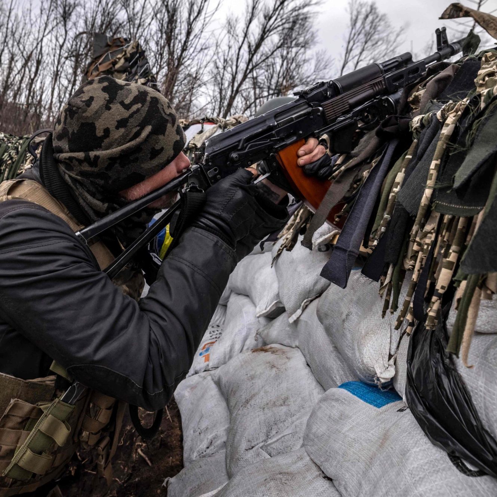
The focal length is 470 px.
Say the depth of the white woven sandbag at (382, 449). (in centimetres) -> 75.9 centimetres
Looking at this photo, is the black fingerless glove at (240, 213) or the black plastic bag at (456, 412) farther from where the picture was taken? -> the black fingerless glove
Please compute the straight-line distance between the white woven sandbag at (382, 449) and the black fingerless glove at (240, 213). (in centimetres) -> 48.8 centimetres
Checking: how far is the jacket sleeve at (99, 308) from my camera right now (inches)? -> 29.1 inches
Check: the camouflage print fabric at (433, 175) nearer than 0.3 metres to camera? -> no
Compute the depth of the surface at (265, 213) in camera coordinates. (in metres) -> 0.966 metres
